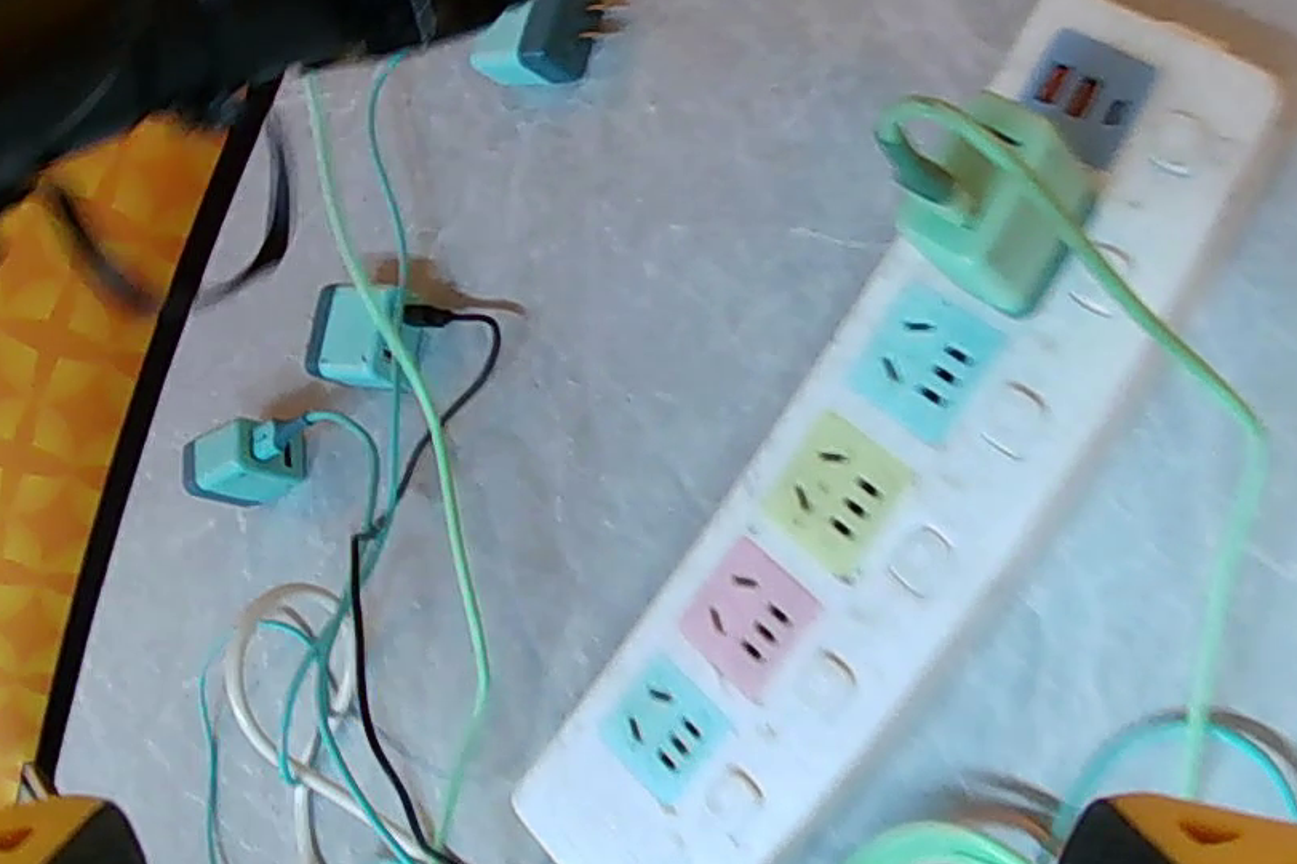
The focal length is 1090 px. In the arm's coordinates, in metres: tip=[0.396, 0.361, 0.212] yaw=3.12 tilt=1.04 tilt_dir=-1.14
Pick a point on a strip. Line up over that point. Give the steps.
Strip: at (934, 476)
Spot straight below the gripper: (1059, 752)
Error right in the image ≈ -0.020 m
Error up in the image ≈ 0.075 m
Image right, in the arm's axes = (cos(yaw), sin(yaw)) = (cos(3.12), sin(3.12)) = (-1.000, 0.022)
Image up, in the arm's axes = (-sin(yaw), cos(yaw)) = (-0.022, -1.000)
Move = error right * image right + error up * image up = -0.020 * (-1.000, 0.022) + 0.075 * (-0.022, -1.000) = (0.018, -0.075) m
New position = tip + move = (0.396, 0.361) + (0.018, -0.075) = (0.414, 0.286) m
Length of the move = sqrt(0.018^2 + (-0.075)^2) = 0.077 m
Lined up to begin with (within 0.02 m)? 0.077 >= 0.02, so no
